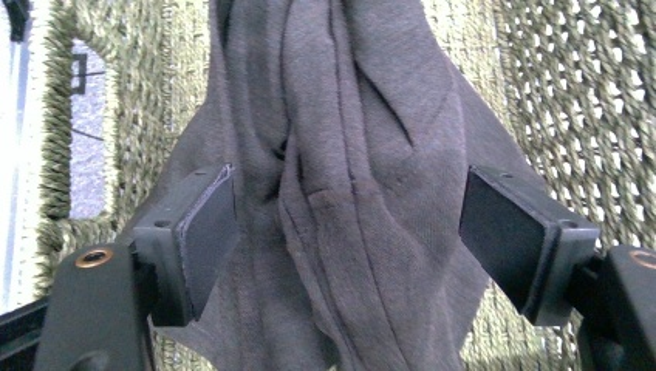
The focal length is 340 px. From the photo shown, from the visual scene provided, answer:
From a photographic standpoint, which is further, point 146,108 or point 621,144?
point 146,108

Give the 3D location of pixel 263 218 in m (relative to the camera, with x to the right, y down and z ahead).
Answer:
(-0.024, 0.012, 0.126)

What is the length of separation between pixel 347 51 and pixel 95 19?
128 millimetres

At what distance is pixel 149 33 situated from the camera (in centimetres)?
21.4

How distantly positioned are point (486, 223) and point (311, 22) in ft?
0.29

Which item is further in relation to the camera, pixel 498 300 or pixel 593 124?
pixel 498 300

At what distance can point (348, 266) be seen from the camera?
11.2 centimetres

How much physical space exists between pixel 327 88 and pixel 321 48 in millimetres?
16

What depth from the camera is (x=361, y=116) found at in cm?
11.3

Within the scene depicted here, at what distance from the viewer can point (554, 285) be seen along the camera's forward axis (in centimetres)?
7.1

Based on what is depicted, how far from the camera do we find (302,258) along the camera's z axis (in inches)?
4.62

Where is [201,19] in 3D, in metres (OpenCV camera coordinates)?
(-0.093, -0.123, 0.246)

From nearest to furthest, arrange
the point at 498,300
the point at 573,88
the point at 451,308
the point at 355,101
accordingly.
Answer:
1. the point at 355,101
2. the point at 451,308
3. the point at 573,88
4. the point at 498,300

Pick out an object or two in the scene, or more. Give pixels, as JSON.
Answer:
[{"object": "bunched dark cloth", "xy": [348, 192]}]

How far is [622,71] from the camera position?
159 millimetres

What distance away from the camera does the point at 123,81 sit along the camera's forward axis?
178mm

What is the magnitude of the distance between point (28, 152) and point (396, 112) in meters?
0.13

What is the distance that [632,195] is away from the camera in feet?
0.52
